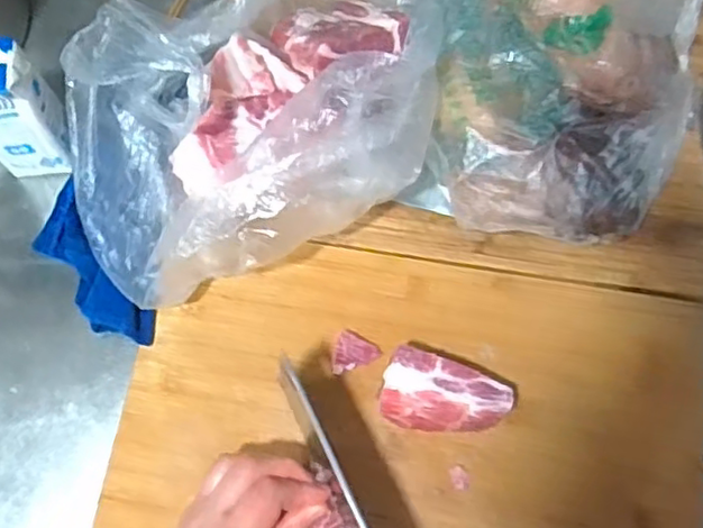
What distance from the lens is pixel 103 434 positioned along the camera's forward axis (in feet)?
1.659

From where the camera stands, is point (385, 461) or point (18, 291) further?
point (18, 291)

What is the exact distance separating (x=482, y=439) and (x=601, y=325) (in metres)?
0.122

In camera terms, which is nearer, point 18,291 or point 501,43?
point 501,43

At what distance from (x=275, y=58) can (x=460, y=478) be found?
33.3 centimetres

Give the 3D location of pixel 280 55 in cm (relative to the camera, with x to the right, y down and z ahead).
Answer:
(-5.5, -16.0, 55.8)

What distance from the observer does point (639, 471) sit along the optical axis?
0.480 m

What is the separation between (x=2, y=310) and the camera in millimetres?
553

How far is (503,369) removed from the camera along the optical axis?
0.517 meters

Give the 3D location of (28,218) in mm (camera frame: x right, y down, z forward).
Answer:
(-265, -37, 577)

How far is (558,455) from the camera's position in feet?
1.600

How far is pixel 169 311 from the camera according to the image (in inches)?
20.74

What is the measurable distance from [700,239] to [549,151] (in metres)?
0.151

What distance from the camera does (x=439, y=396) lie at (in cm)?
47.1

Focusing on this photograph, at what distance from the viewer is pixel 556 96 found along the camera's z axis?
48.8 centimetres

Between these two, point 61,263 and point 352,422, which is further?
point 61,263

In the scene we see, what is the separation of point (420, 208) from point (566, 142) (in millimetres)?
120

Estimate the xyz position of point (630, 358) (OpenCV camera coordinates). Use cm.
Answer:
(19.7, 6.7, 51.8)

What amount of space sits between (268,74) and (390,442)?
28.1cm

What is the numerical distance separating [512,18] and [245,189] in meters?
0.211

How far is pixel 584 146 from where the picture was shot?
1.604 feet
